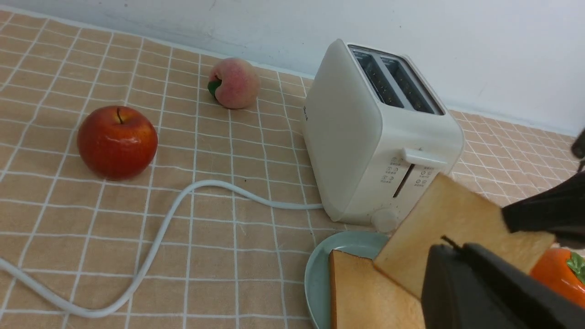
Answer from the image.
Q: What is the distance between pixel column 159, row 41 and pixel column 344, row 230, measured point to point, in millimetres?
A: 461mm
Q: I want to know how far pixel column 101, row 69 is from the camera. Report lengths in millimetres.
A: 591mm
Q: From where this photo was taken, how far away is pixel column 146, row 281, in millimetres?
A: 380mm
